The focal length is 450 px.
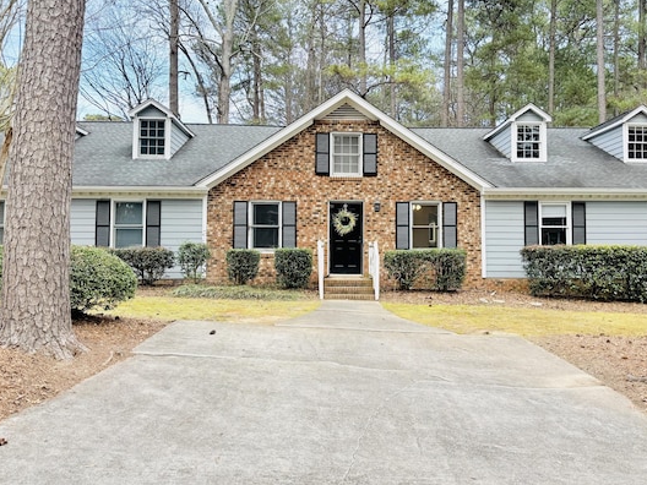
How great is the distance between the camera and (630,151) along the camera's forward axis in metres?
13.2

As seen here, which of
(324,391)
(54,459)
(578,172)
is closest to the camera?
(54,459)

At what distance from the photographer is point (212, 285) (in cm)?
1165

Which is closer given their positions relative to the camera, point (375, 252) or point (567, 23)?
point (375, 252)

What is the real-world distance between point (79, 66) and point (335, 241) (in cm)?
854

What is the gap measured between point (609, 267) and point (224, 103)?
50.5 ft

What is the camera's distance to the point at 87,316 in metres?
6.20

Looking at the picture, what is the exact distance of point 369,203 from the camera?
12283 mm

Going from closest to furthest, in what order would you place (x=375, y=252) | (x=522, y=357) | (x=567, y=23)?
(x=522, y=357) → (x=375, y=252) → (x=567, y=23)

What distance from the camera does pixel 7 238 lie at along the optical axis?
4369 millimetres

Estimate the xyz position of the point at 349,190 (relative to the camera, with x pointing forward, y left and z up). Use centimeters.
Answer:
(1234, -74, 144)

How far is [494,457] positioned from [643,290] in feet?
32.2

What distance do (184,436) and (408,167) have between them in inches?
408

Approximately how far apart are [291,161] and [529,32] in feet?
46.0

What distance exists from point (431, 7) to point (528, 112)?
328 inches

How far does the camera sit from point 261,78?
22.9 metres

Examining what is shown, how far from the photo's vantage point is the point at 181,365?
4.48m

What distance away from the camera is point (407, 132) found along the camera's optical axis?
39.6 feet

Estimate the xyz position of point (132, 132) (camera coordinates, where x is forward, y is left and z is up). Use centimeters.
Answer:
(1447, 596, 346)

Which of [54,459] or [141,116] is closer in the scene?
[54,459]

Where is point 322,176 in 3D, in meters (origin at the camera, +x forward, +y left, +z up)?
(12.38, 0.00, 1.81)

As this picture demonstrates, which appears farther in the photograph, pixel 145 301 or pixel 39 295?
pixel 145 301

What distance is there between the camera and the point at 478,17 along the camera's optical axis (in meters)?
20.0
